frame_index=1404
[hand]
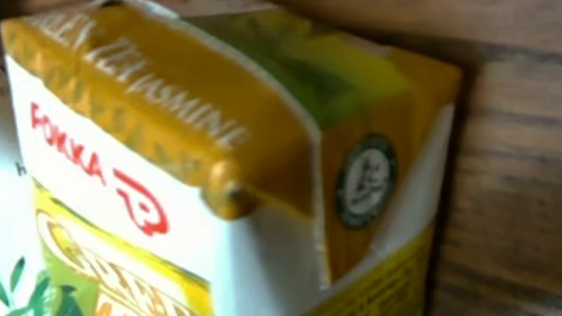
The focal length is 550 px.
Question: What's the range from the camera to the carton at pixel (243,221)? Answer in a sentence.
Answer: The estimated depth of the carton at pixel (243,221) from the camera is 6 cm.

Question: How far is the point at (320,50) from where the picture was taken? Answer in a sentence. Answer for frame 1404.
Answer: The distance between the lens and the point at (320,50) is 7 cm.

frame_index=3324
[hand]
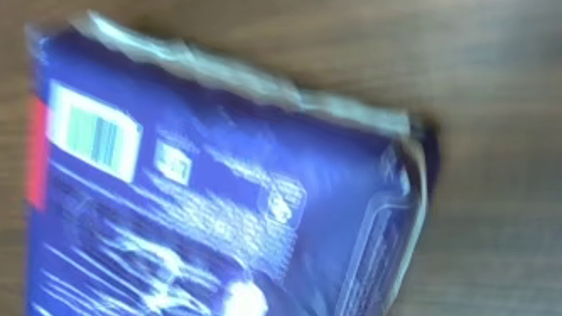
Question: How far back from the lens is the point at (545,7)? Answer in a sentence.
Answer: Looking through the camera, the point at (545,7) is about 15 cm away.

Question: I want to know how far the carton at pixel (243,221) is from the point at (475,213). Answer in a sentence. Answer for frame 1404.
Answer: The estimated distance from the point at (475,213) to the carton at pixel (243,221) is 4 cm.

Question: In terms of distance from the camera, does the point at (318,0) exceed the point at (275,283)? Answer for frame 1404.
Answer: yes

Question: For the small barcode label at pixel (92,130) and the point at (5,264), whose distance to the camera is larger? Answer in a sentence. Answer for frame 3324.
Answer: Ranking the small barcode label at pixel (92,130) and the point at (5,264) by depth, the farther comes out as the point at (5,264).

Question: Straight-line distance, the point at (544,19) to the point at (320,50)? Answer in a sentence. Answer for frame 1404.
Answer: The real-world distance between the point at (544,19) and the point at (320,50) is approximately 3 cm.

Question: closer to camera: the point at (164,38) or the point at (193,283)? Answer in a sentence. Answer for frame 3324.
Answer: Of the point at (164,38) and the point at (193,283), the one in front from the camera's view is the point at (193,283).

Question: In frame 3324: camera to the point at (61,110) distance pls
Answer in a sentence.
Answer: The picture puts the point at (61,110) at a depth of 17 cm.

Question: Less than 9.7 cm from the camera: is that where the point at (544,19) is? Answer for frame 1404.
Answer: yes

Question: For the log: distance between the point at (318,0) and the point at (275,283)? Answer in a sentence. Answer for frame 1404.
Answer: Going straight from the point at (318,0) to the point at (275,283) covers 5 cm.

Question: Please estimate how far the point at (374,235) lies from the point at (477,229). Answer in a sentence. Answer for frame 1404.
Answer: Taking depth into account, the point at (374,235) and the point at (477,229) are 2 cm apart.

